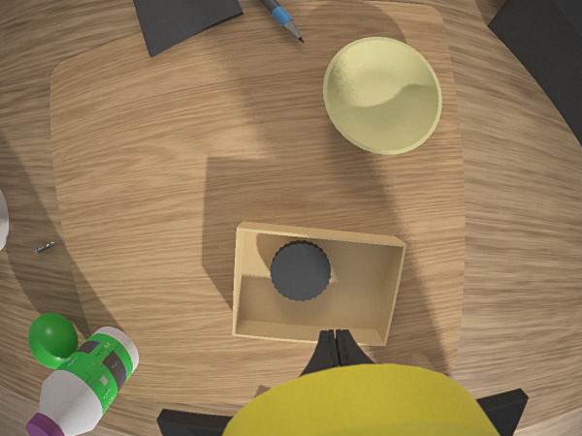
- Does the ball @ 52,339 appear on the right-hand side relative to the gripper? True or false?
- False.
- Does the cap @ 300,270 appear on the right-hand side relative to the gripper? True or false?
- False.
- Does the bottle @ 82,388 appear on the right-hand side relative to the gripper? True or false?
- False.
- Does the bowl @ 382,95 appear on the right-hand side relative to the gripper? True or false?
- True.
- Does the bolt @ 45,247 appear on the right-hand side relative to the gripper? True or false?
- False.
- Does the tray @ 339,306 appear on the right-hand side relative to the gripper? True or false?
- True.
